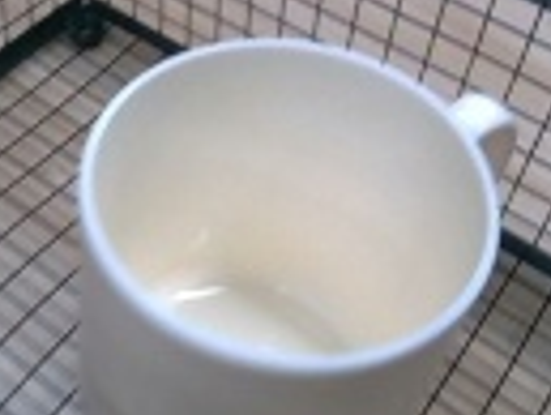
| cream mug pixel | (284,271) |
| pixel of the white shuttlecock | white shuttlecock not visible |
